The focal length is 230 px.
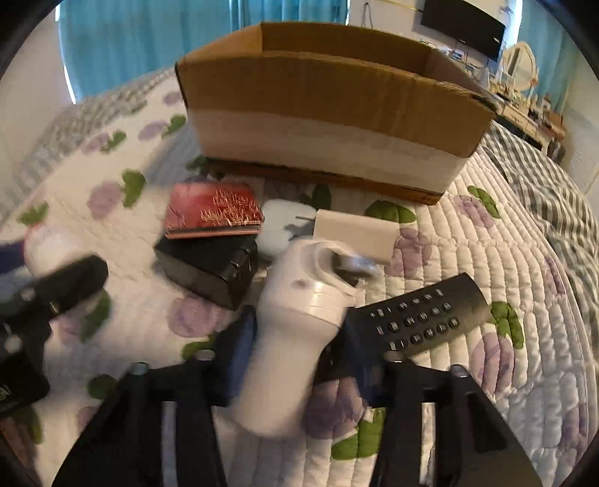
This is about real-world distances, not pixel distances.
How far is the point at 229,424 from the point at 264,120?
0.191 m

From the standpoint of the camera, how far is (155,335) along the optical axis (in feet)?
0.416

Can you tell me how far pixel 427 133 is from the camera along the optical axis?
11.7 centimetres

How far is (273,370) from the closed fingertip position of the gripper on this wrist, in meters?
0.043

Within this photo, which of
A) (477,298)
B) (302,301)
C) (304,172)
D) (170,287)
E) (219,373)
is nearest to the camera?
(219,373)

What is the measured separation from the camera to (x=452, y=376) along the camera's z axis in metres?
0.061

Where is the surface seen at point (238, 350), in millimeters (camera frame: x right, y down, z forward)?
(-24, 38, 82)

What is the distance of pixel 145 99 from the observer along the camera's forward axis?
0.252m

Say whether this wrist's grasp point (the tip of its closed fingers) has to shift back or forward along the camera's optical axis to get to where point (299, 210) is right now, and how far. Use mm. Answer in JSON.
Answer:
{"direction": "forward", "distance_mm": 38}

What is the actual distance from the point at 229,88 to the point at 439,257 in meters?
0.187

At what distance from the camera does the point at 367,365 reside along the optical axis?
7.4 cm

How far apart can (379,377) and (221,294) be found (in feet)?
0.337

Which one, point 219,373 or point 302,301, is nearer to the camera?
point 219,373

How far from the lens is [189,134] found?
0.732ft

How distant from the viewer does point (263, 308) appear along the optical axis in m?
0.101

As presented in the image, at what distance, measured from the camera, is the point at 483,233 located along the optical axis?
0.155m

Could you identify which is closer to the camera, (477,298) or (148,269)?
(477,298)

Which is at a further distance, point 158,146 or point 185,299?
point 158,146

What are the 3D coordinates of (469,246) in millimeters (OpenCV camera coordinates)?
(138, -4, 151)

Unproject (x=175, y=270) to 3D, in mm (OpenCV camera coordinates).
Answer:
(-85, 13, 141)

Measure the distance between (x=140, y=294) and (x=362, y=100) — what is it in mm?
197

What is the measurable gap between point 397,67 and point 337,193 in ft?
0.669

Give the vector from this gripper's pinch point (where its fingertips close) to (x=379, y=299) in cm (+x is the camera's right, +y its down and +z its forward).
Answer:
(5.4, -0.4, 1.9)

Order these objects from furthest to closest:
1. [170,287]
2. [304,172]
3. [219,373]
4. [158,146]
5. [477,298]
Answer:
[158,146] > [304,172] > [170,287] > [477,298] > [219,373]

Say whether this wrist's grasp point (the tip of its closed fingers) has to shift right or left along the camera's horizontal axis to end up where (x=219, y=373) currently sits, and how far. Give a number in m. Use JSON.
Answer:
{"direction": "left", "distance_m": 0.029}

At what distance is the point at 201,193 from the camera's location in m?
0.161
